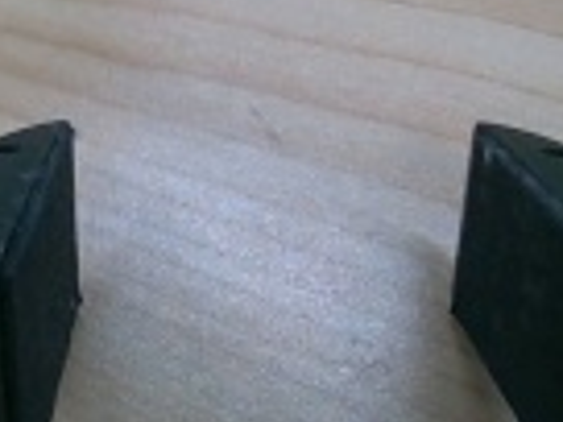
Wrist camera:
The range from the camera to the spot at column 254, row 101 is twelve centimetres.
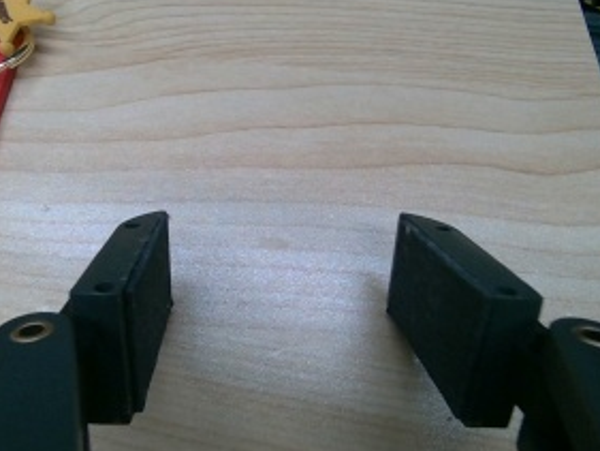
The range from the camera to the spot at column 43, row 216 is eleven centimetres.
